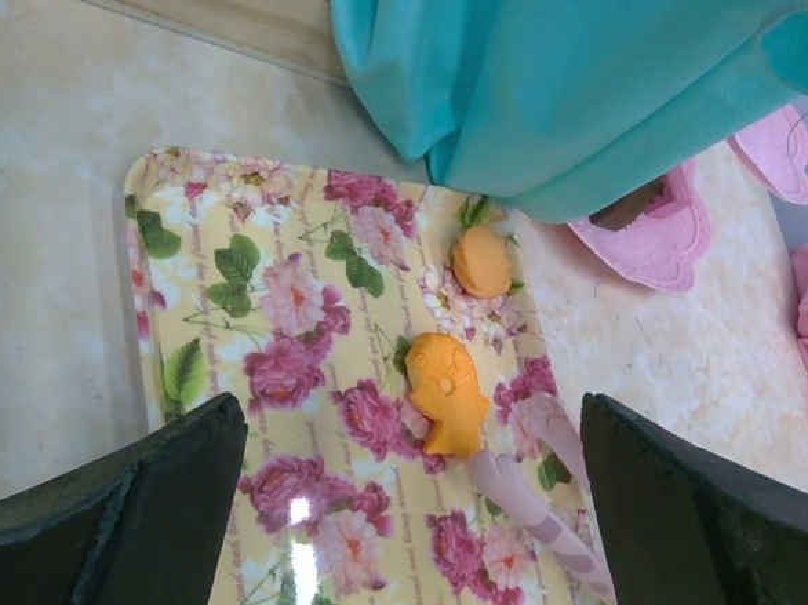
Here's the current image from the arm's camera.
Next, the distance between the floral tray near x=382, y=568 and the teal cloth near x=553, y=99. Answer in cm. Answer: Roughly 19.8 centimetres
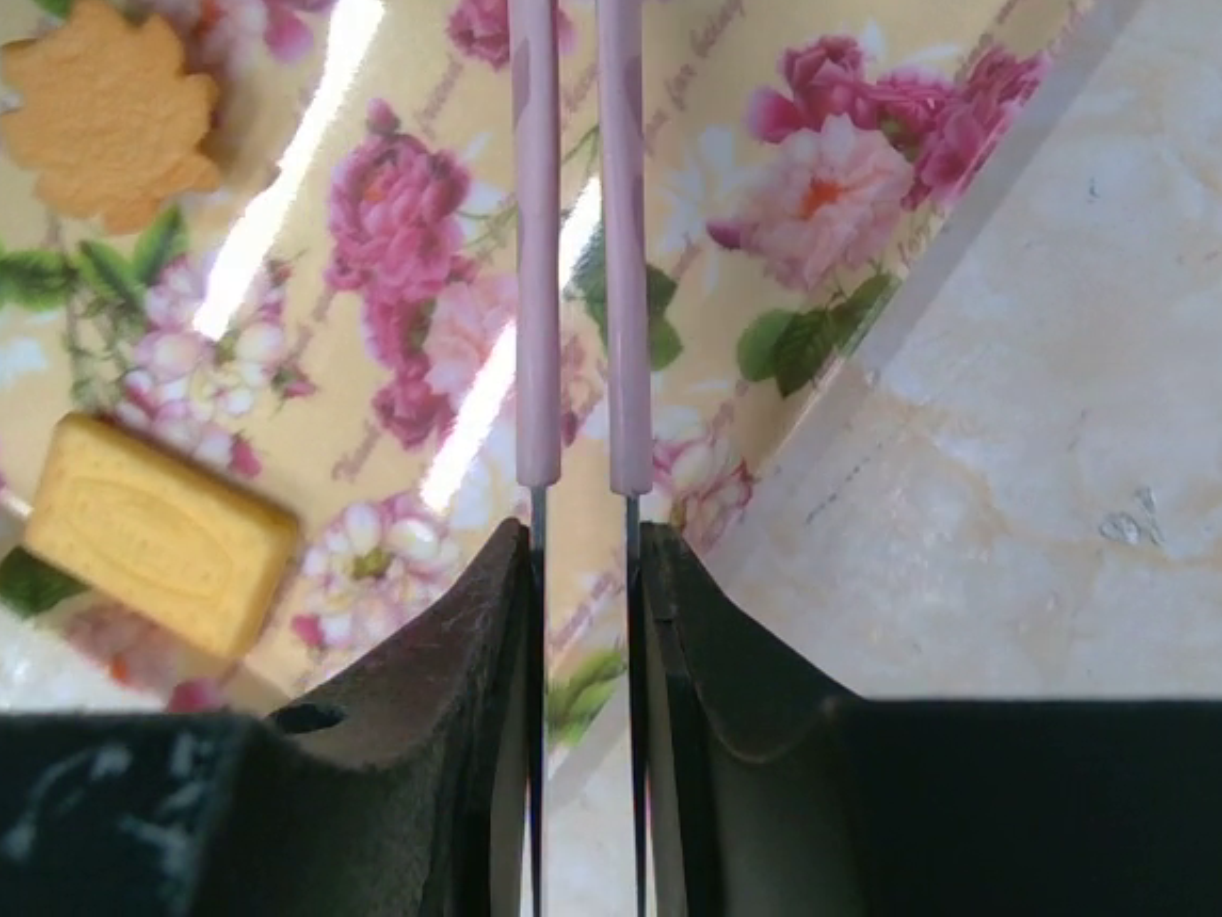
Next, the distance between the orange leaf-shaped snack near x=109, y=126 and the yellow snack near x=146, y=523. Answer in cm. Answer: Roughly 8.1 centimetres
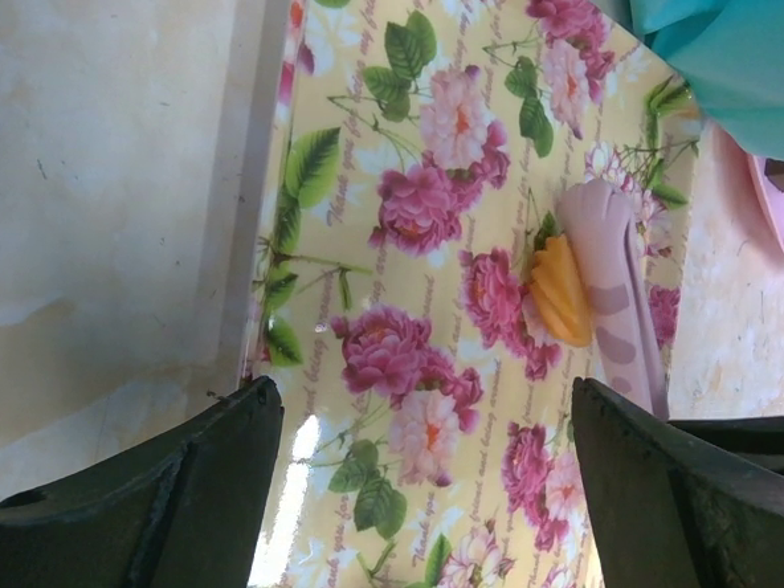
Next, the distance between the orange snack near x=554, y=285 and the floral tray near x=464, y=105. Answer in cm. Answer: Roughly 7.4 centimetres
